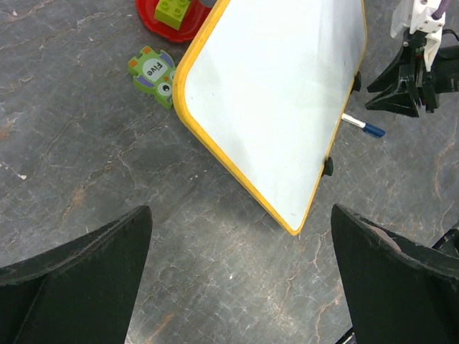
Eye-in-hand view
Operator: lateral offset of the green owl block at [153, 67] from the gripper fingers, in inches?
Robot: For the green owl block at [153, 67]: 4.2 inches to the left.
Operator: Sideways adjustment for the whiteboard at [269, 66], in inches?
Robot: It's 1.0 inches to the right.
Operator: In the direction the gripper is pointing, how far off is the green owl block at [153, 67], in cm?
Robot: 25.5 centimetres or so.
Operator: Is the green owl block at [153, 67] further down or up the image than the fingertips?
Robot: In the image, the green owl block at [153, 67] appears further up.
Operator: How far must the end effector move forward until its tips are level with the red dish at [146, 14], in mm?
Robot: I'd say 304 millimetres.
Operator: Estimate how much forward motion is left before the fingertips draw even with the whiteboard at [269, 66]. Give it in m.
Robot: 0.160 metres from the fingertips.
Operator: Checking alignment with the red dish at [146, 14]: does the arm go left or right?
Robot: For the red dish at [146, 14], it's left.
